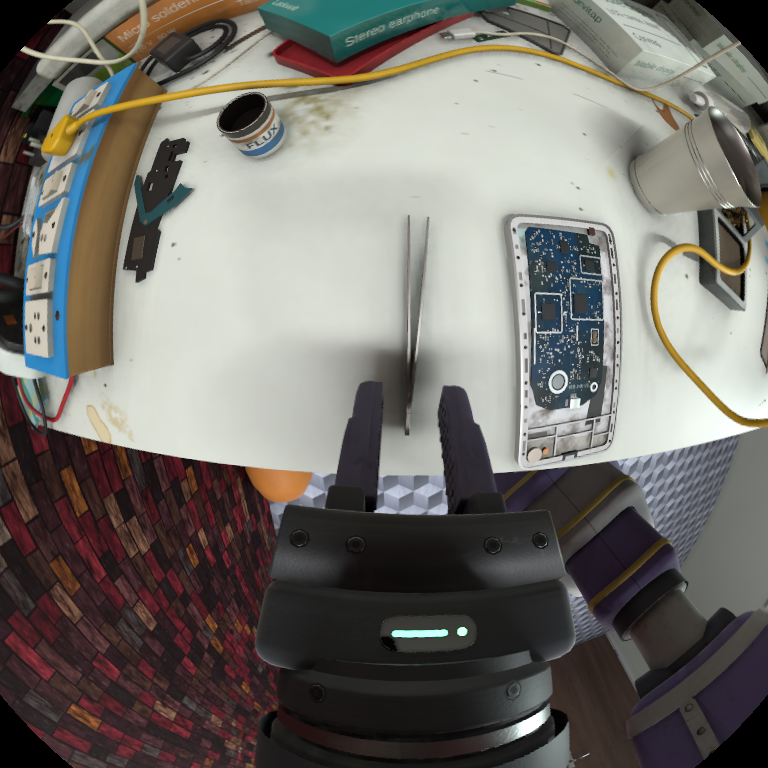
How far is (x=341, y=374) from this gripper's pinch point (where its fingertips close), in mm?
46

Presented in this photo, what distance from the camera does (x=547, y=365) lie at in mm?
149

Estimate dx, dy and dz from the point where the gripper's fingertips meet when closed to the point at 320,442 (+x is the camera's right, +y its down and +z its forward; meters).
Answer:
(-0.049, 0.028, 0.038)

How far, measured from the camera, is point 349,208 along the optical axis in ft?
0.452

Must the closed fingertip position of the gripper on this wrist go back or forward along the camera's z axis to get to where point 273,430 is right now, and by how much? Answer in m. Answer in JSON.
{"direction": "forward", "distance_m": 0.037}

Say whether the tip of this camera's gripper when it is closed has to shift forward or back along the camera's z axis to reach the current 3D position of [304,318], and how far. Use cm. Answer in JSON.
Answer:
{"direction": "forward", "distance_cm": 2.2}

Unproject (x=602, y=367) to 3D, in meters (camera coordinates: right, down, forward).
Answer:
(0.134, -0.010, 0.148)

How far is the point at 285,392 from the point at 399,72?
0.697 ft

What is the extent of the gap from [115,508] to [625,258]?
28.26 inches

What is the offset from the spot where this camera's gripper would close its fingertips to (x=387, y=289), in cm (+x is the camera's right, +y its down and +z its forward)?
(-1.0, -5.5, 1.8)

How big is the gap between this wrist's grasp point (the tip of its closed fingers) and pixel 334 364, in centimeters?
5.0

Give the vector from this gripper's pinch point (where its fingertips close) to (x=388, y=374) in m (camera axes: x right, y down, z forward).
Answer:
(-0.010, -0.011, 0.028)

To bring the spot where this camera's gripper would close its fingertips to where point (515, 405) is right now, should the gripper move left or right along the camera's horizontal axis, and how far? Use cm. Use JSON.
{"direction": "right", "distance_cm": 6.4}

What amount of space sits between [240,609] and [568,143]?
1206 mm

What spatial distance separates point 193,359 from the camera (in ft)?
0.518

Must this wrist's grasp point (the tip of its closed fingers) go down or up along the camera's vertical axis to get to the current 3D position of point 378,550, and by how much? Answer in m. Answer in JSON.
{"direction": "down", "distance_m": 0.031}

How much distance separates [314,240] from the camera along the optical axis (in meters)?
0.142

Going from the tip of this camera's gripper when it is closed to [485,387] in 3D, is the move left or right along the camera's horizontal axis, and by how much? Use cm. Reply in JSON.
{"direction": "right", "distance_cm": 4.4}

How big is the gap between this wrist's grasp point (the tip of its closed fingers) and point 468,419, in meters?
0.031

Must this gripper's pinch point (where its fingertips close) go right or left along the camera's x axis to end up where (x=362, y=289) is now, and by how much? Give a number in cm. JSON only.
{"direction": "left", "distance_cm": 2.3}
